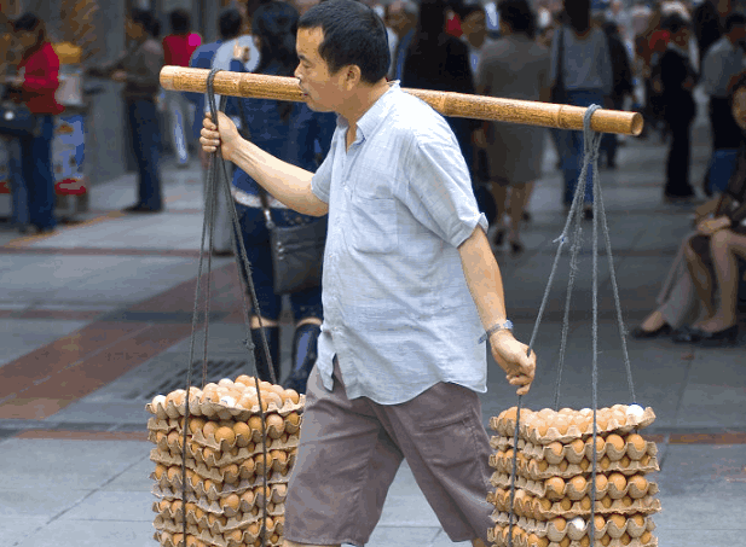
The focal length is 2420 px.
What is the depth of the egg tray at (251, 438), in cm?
662.6
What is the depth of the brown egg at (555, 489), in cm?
575.6
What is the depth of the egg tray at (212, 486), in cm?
657.7
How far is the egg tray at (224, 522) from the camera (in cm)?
659.1
